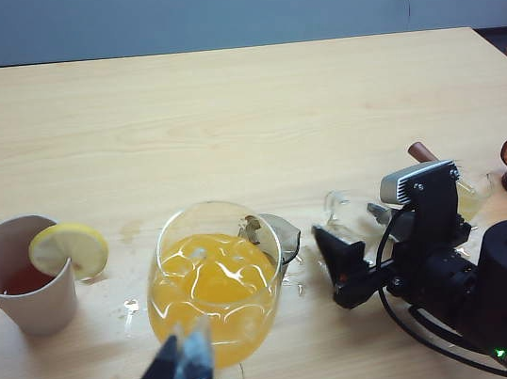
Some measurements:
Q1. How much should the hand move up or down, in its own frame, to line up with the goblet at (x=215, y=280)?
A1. Down 8.6 centimeters

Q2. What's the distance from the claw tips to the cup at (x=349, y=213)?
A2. 44.0 centimeters

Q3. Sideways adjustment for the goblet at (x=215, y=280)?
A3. Right 0.4 centimeters

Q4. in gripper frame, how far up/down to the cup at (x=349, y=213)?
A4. Down 19.7 centimeters

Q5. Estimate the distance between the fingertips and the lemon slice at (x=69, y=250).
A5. 26.1 centimeters

